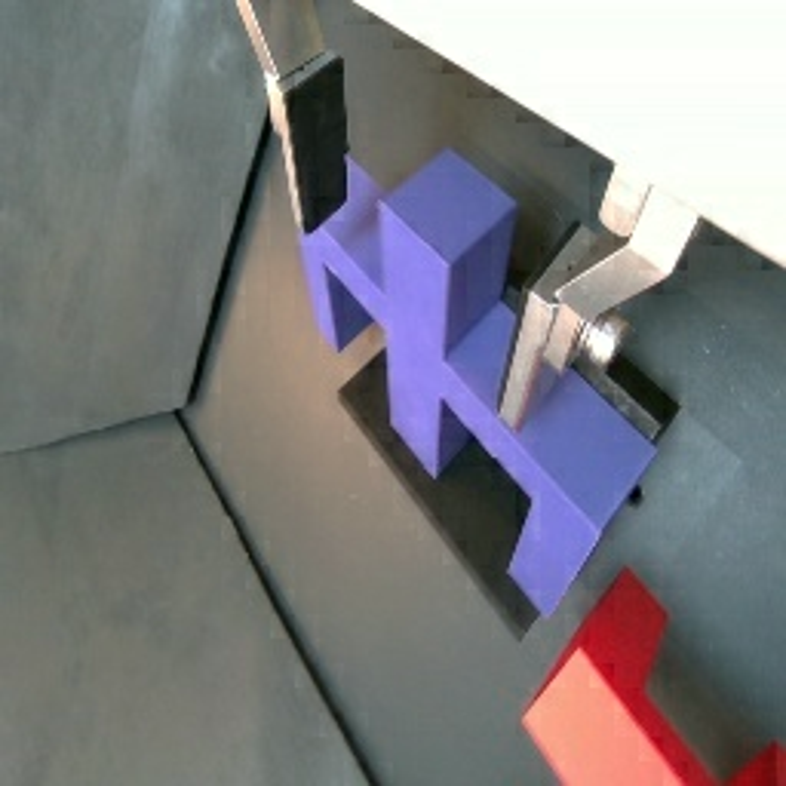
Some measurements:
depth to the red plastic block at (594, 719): 6 inches
